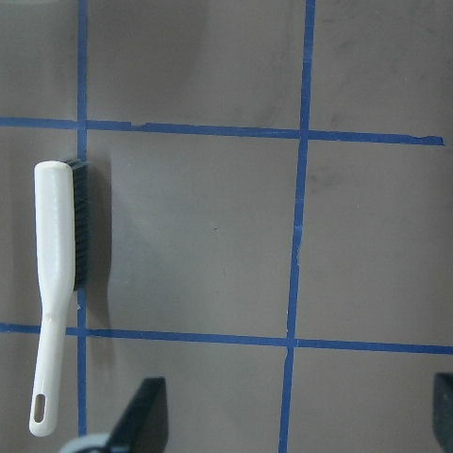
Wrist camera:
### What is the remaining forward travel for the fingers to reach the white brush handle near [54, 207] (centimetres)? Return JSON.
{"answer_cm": 28.3}

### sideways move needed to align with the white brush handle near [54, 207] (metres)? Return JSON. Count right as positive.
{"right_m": -0.224}

